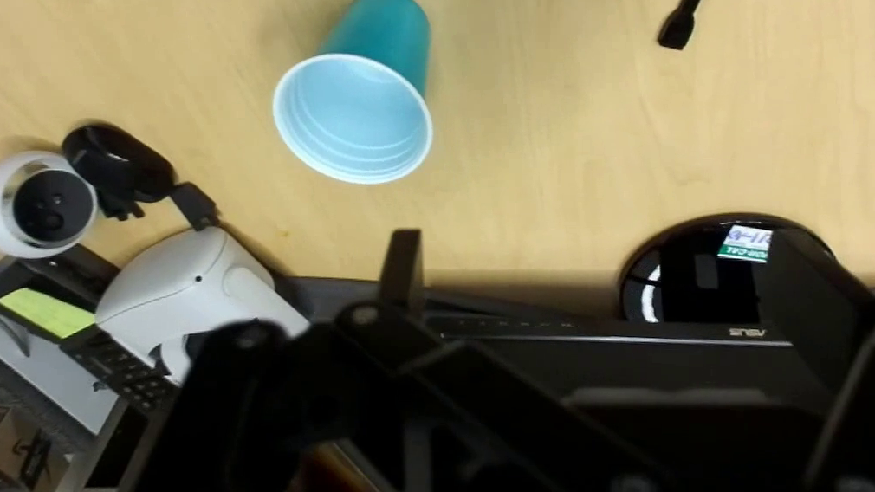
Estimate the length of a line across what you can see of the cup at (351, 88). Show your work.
Real span ≈ 11.8 cm
Edge pixels: (349, 6), (354, 183)
Apparent span = √((354 − 349)² + (183 − 6)²) = 177 px
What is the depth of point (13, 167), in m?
0.57
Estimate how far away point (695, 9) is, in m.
0.43
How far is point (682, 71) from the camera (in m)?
0.47
